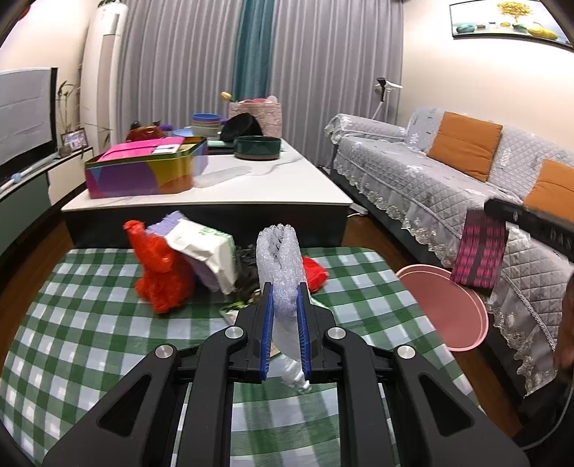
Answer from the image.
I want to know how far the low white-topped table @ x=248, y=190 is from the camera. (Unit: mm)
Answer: It's roughly 406 mm from the lens.
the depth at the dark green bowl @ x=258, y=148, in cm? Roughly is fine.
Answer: The depth is 62 cm.
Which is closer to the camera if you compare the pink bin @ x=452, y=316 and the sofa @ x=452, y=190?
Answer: It's the pink bin.
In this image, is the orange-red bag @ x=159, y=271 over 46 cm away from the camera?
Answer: No
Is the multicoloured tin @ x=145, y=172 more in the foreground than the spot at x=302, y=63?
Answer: Yes
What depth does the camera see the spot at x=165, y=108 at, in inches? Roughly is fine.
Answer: Somewhere near 66 in.
